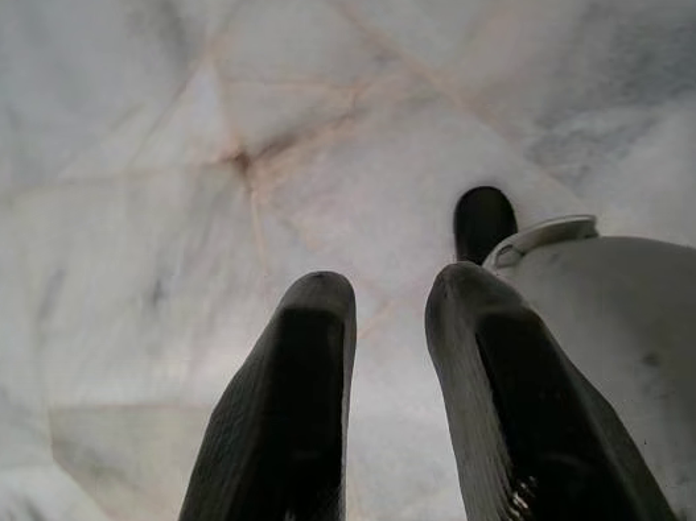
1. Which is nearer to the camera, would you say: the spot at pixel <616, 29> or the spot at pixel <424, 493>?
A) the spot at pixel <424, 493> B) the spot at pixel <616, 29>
B
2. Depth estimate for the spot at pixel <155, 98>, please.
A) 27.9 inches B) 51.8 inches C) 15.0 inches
A
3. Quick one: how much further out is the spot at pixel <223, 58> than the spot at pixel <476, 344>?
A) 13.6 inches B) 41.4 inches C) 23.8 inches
C
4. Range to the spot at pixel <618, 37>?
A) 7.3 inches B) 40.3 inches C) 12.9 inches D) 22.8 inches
D
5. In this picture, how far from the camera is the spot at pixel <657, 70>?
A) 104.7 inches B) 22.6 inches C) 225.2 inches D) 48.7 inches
B
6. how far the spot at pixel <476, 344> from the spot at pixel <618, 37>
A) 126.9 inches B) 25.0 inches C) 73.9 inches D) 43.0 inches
B
